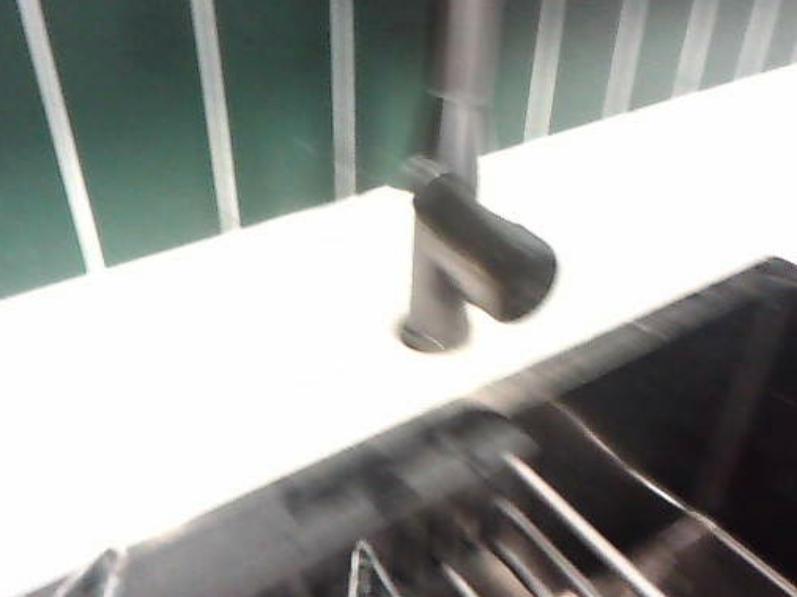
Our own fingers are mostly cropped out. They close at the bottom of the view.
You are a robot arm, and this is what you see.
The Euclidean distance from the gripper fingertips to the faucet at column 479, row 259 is 25.5 cm.
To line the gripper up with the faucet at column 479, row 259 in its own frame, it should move 8.6 cm to the right and 6.8 cm down.
